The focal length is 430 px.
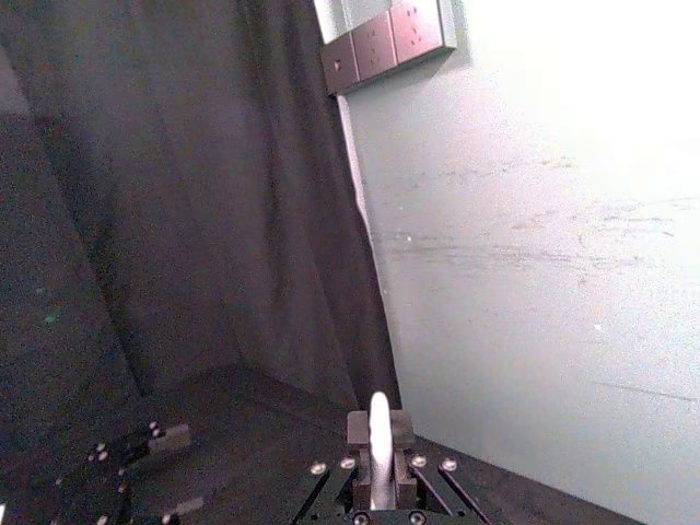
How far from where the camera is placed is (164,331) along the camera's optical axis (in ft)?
2.564

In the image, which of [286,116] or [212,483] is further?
[286,116]

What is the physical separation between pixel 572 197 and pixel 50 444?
34.27 inches

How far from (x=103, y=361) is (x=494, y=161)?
0.721m

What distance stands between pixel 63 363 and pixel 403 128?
0.691 metres

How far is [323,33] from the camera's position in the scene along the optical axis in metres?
0.809

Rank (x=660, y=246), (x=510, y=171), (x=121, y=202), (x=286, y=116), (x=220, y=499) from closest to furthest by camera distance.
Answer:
(x=220, y=499)
(x=660, y=246)
(x=510, y=171)
(x=121, y=202)
(x=286, y=116)

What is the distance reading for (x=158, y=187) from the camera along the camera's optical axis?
748 millimetres

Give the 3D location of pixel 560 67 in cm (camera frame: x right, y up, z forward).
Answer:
(28.1, 26.1, 56.9)

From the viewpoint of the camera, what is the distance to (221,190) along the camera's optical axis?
79.9 cm

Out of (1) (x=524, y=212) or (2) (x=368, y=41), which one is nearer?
(1) (x=524, y=212)

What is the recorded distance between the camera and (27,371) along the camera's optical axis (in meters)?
0.656

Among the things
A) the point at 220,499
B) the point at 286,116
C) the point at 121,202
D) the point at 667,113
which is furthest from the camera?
the point at 286,116

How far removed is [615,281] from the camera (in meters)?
0.591

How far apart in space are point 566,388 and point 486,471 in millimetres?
335

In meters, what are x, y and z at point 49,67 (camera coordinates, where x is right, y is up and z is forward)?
(-0.454, 0.297, 0.647)

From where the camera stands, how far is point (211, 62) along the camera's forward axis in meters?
0.759

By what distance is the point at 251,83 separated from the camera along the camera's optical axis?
0.794m

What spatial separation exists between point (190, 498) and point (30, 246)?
452 mm

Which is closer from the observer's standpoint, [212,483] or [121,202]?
[212,483]

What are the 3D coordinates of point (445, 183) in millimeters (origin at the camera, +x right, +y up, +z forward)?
(165, 137, 740)

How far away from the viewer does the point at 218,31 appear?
75.6 centimetres

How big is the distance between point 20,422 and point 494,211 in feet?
2.652
